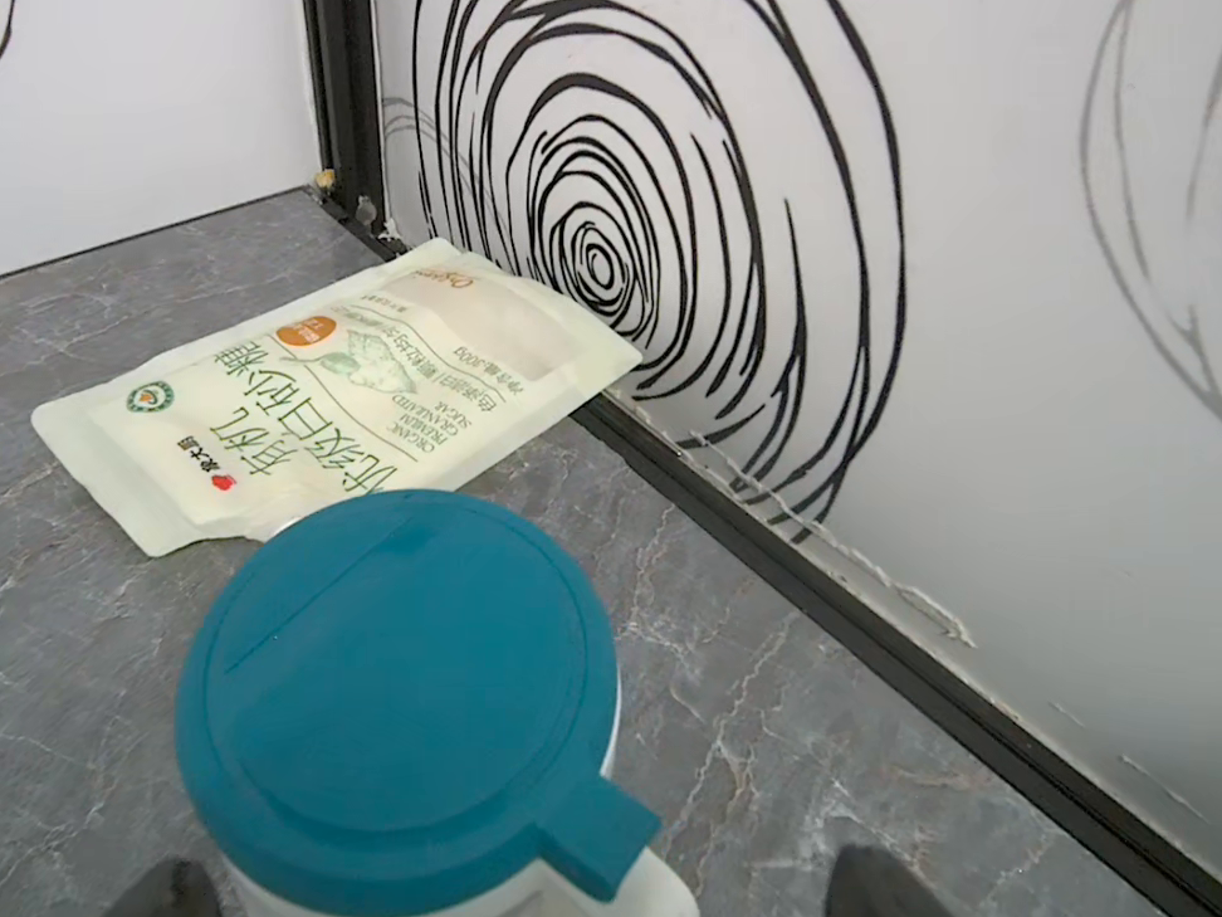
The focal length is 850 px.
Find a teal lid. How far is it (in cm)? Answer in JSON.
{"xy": [399, 696], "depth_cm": 15.6}
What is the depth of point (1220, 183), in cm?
20.2
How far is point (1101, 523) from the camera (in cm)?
25.4
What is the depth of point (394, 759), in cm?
14.8
